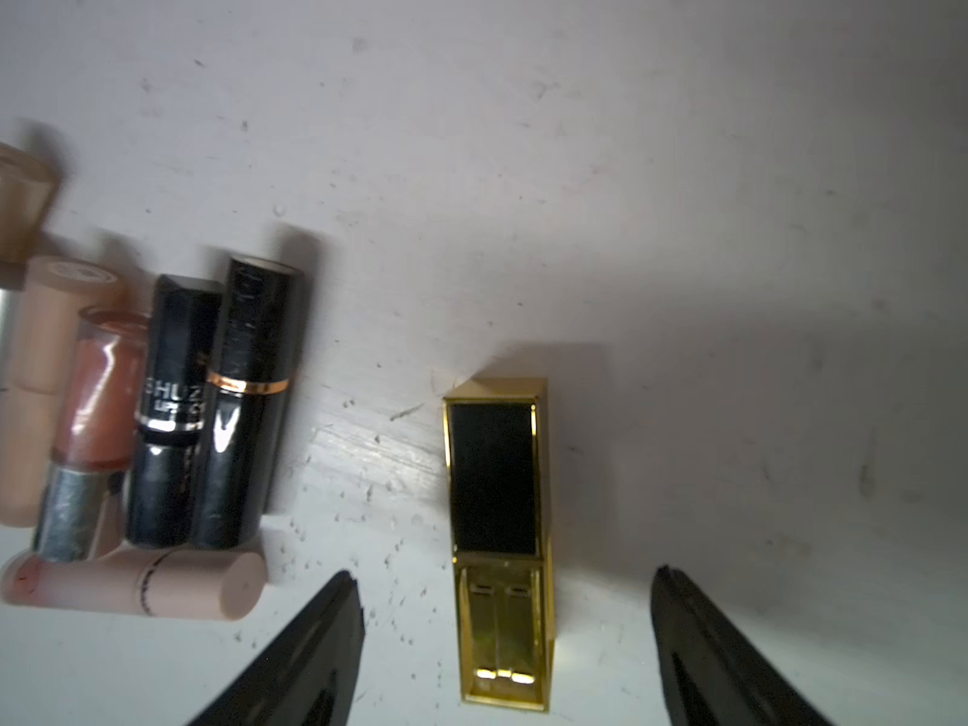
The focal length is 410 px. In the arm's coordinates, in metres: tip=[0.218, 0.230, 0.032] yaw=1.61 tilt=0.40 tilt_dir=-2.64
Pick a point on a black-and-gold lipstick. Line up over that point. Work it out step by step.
Black-and-gold lipstick: pixel (497, 409)
Where the gripper would land: (512, 578)
Error right in the image ≈ -0.002 m
Error up in the image ≈ 0.040 m
Image right, in the arm's axes = (cos(yaw), sin(yaw)) = (cos(1.61), sin(1.61)) = (-0.039, 0.999)
Image up, in the arm's axes = (-sin(yaw), cos(yaw)) = (-0.999, -0.039)
Move = error right × image right + error up × image up = -0.002 × (-0.039, 0.999) + 0.040 × (-0.999, -0.039) = (-0.040, -0.004) m
New position = tip + move = (0.218, 0.230) + (-0.040, -0.004) = (0.178, 0.226) m
Distance to move = √((-0.040)² + (-0.004)²) = 0.040 m
Lined up before the move (within 0.02 m)? 0.040 ≥ 0.02, so no
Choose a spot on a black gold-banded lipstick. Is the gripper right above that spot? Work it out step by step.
Black gold-banded lipstick: pixel (259, 319)
Where the gripper would land: (512, 578)
Error right in the image ≈ -0.068 m
Error up in the image ≈ 0.059 m
Image right, in the arm's axes = (cos(yaw), sin(yaw)) = (cos(1.61), sin(1.61)) = (-0.039, 0.999)
Image up, in the arm's axes = (-sin(yaw), cos(yaw)) = (-0.999, -0.039)
Move = error right × image right + error up × image up = -0.068 × (-0.039, 0.999) + 0.059 × (-0.999, -0.039) = (-0.056, -0.070) m
New position = tip + move = (0.218, 0.230) + (-0.056, -0.070) = (0.162, 0.160) m
Distance to move = √((-0.056)² + (-0.070)²) = 0.090 m
Lined up (within 0.02 m)? 0.090 ≥ 0.02, so no
